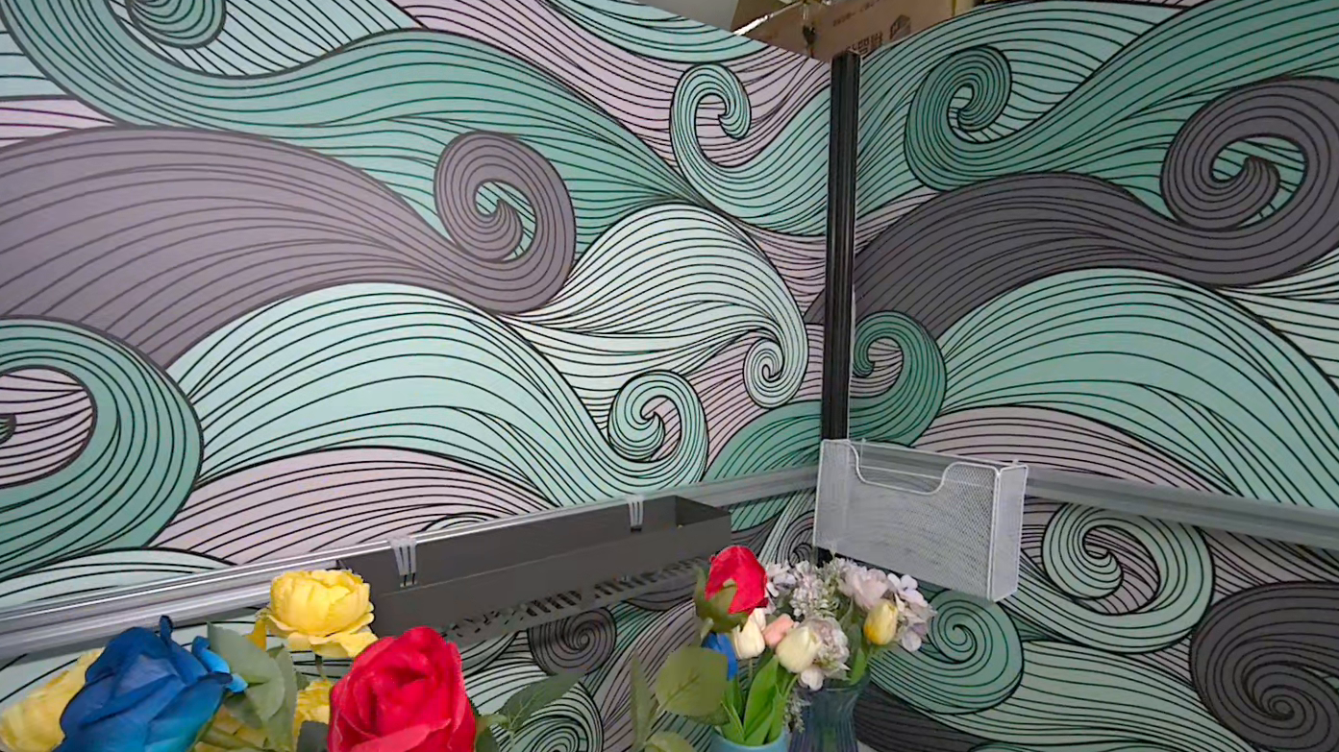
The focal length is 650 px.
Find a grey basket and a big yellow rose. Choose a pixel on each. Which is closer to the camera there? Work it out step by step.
Grey basket: pixel (922, 514), depth ≈ 81.8 cm
Big yellow rose: pixel (319, 614), depth ≈ 35.4 cm
Depths: 35.4 < 81.8
Closer: big yellow rose
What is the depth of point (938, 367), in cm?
87.9
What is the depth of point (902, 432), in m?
0.938
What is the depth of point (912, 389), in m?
0.915
